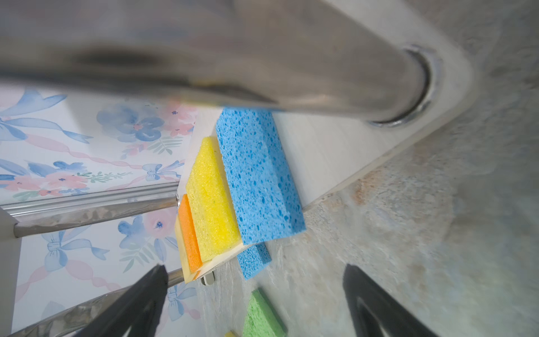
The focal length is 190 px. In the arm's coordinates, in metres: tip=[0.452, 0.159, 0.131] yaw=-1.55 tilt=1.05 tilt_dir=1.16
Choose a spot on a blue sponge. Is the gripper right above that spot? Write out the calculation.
Blue sponge: at (261, 183)
Where the gripper would land: (370, 225)
Offset right in the image ~ -0.039 m
Offset up in the image ~ 0.036 m
Image right, in the arm's axes = (cos(yaw), sin(yaw)) = (cos(-1.55), sin(-1.55)) = (0.021, -1.000)
Image up, in the arm's axes = (-sin(yaw), cos(yaw)) = (1.000, 0.021)
Move = offset right * image right + offset up * image up = -0.039 * (0.021, -1.000) + 0.036 * (1.000, 0.021) = (0.035, 0.040) m
Goal = tip + move = (0.452, 0.159) + (0.035, 0.040) = (0.487, 0.199) m
Length of the move = sqrt(0.035**2 + 0.040**2) = 0.053 m
Lined up (within 0.02 m)? 0.053 >= 0.02, so no
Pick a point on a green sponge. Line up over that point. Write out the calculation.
Green sponge: at (262, 325)
Where the gripper would land: (370, 225)
Offset right in the image ~ -0.130 m
Offset up in the image ~ -0.179 m
Image right, in the arm's axes = (cos(yaw), sin(yaw)) = (cos(-1.55), sin(-1.55)) = (0.021, -1.000)
Image up, in the arm's axes = (-sin(yaw), cos(yaw)) = (1.000, 0.021)
Move = offset right * image right + offset up * image up = -0.130 * (0.021, -1.000) + (-0.179) * (1.000, 0.021) = (-0.182, 0.126) m
Goal = tip + move = (0.452, 0.159) + (-0.182, 0.126) = (0.270, 0.285) m
Length of the move = sqrt((-0.182)**2 + 0.126**2) = 0.221 m
Lined up before the move (within 0.02 m)? 0.221 >= 0.02, so no
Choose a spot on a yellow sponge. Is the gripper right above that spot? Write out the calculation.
Yellow sponge: at (208, 193)
Where the gripper would land: (370, 225)
Offset right in the image ~ -0.138 m
Offset up in the image ~ 0.011 m
Image right, in the arm's axes = (cos(yaw), sin(yaw)) = (cos(-1.55), sin(-1.55)) = (0.021, -1.000)
Image up, in the arm's axes = (-sin(yaw), cos(yaw)) = (1.000, 0.021)
Move = offset right * image right + offset up * image up = -0.138 * (0.021, -1.000) + 0.011 * (1.000, 0.021) = (0.008, 0.138) m
Goal = tip + move = (0.452, 0.159) + (0.008, 0.138) = (0.460, 0.297) m
Length of the move = sqrt(0.008**2 + 0.138**2) = 0.138 m
Lined up (within 0.02 m)? 0.138 >= 0.02, so no
